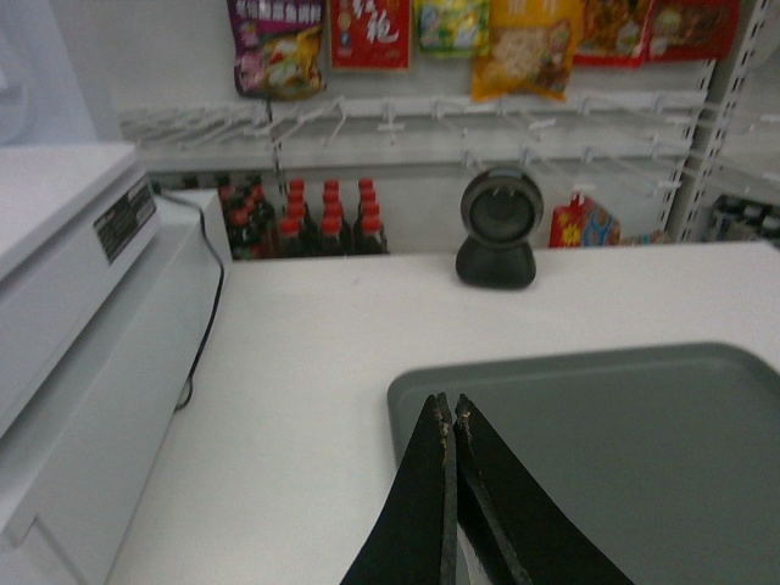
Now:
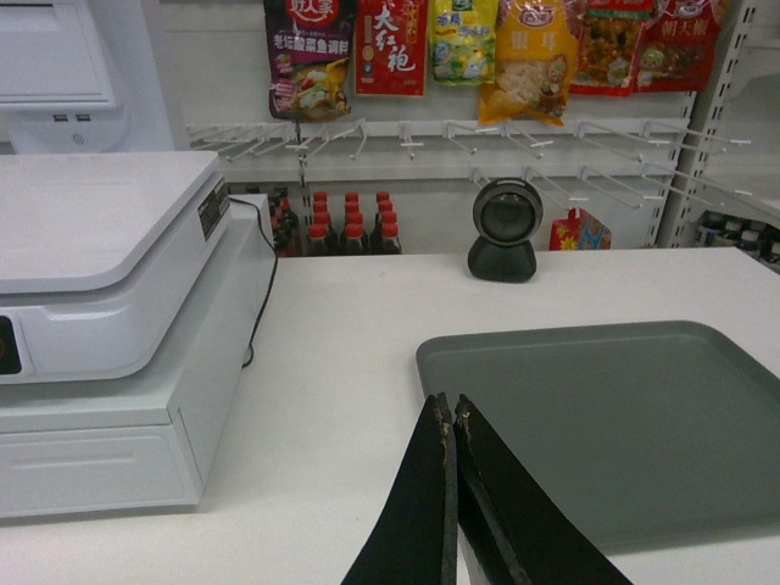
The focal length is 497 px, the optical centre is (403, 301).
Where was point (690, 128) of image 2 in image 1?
[707, 102]
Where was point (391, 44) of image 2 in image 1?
[370, 10]
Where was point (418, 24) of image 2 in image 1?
out of view
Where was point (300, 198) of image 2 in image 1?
[276, 186]
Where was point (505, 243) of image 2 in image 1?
[499, 244]
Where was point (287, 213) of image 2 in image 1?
[260, 204]
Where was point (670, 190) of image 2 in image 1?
[683, 172]
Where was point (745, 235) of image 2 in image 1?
[767, 222]
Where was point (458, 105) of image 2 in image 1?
[448, 80]
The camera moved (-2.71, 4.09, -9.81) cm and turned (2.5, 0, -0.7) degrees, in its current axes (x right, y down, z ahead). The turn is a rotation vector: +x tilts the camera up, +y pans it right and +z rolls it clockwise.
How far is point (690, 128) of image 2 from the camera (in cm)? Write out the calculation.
Same point in image 1: (707, 102)
Lens distortion: small
Without the rotation = (707, 102) rotated by (-2.5, 0, 0.7) degrees = (704, 130)
Parallax in x = 704 - 690 = 14 px
Pixels from centre = 704 - 403 = 301 px
Depth = (focal length * move right - pixels from centre * move ahead) / parallax = (497 * (-2.71) - 301 * (-9.81)) / 14 = (-1346.87 - (-2952.81)) / 14 = 1605.94 / 14 = 114.7 cm
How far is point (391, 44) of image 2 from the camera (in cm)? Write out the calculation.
Same point in image 1: (370, 10)
Lens distortion: small
Without the rotation = (370, 10) rotated by (-2.5, 0, 0.7) degrees = (374, 38)
Parallax in x = 374 - 391 = -17 px
Pixels from centre = 374 - 403 = -29 px
Depth = (focal length * move right - pixels from centre * move ahead) / parallax = (497 * (-2.71) - (-29) * (-9.81)) / (-17) = (-1346.87 - 284.49) / (-17) = -1631.36 / (-17) = 96.0 cm
